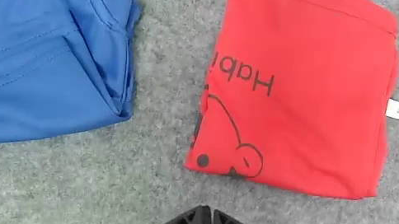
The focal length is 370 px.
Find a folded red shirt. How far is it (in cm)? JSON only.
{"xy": [303, 107], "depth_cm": 29.4}
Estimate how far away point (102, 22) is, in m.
0.26
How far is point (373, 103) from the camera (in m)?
0.29
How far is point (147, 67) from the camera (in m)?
0.29
